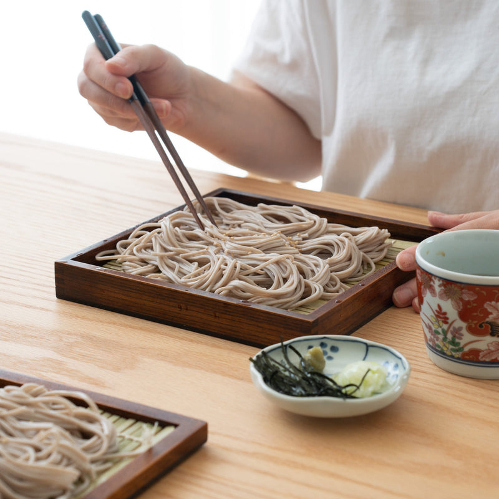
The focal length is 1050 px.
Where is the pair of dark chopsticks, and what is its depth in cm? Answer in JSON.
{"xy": [147, 115], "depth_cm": 94.6}
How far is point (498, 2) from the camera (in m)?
1.02
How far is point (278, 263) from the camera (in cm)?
78.9
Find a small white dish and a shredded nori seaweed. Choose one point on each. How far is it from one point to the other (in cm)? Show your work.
Small white dish: at (333, 365), depth ≈ 66.8 cm
Shredded nori seaweed: at (299, 377), depth ≈ 64.2 cm
Offset across the image ≈ 2.3 cm
Depth offset = 66.8 - 64.2 = 2.6 cm
Total distance = sqrt(offset across the image^2 + depth offset^2) = sqrt(2.3^2 + 2.6^2) = 3.5 cm
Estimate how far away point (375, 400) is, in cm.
61.8
